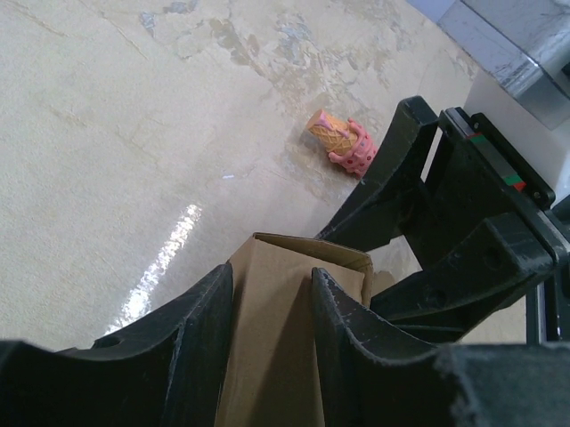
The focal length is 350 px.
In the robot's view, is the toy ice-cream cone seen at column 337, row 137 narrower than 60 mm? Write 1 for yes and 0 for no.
1

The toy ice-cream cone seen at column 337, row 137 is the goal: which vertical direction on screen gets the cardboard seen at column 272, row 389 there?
up

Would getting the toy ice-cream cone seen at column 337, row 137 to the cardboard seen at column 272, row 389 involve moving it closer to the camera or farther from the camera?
closer

